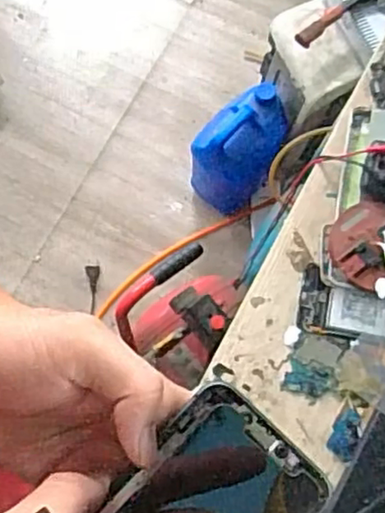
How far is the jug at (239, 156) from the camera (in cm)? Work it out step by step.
Edge pixels: (276, 87), (198, 196)
Real size ≈ 28.3 cm
Apparent size = √((276 - 198)² + (196 - 87)²) = 134 px
Focal length ≈ 660 px
Depth = focal length · real size / apparent size = 660 · 28.3 / 134 = 139.4 cm
